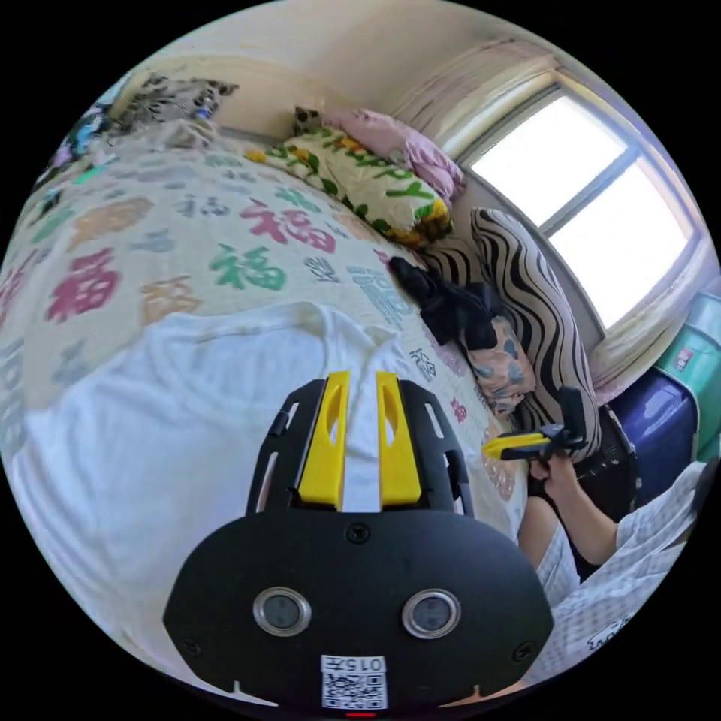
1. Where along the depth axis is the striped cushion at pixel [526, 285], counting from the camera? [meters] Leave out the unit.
0.621
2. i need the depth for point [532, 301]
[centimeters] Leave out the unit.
60.4
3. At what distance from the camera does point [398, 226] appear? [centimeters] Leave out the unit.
76.2
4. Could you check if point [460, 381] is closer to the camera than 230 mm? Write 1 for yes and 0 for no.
0
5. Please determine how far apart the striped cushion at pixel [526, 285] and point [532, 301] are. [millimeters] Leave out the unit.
69
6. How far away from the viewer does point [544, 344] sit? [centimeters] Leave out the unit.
56.7
